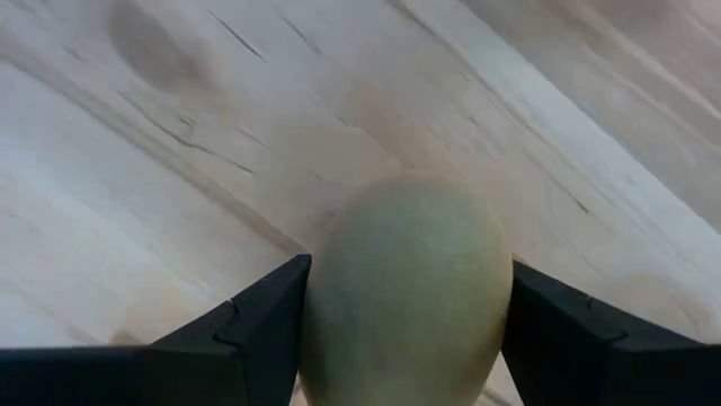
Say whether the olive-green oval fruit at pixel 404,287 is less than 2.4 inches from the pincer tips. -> yep
